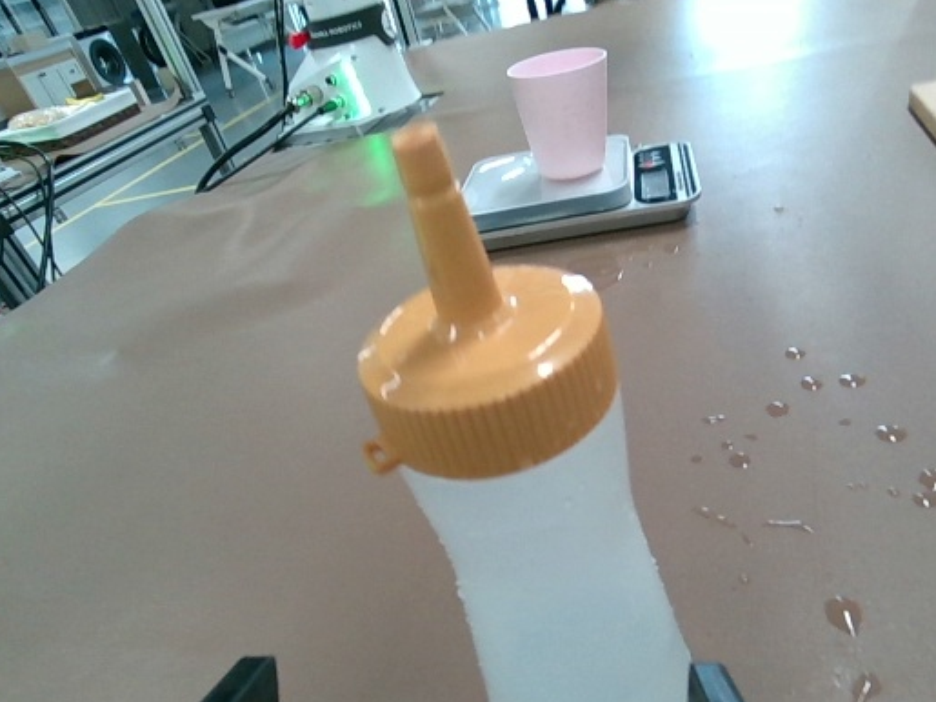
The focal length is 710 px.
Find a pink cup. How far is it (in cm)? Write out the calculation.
Position in the image: (560, 86)
Edge pixels: (557, 51), (557, 179)
Apparent size = 179 - 51 = 128 px
Actual size ≈ 10.1 cm
Distance from the camera = focal length * actual size / apparent size = 710 * 10.1 / 128 = 56.0 cm
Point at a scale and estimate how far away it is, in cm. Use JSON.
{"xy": [646, 186], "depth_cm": 57.2}
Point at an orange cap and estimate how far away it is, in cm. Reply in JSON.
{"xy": [487, 373], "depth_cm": 12.9}
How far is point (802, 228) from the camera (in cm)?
50.1
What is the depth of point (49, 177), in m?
1.43
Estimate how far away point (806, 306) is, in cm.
42.1
